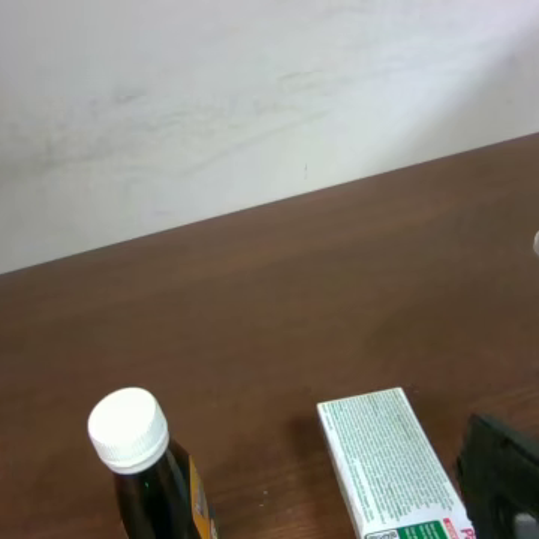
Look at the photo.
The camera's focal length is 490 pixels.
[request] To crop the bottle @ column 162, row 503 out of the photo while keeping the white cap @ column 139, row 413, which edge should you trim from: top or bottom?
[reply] bottom
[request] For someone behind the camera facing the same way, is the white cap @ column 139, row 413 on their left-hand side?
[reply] yes
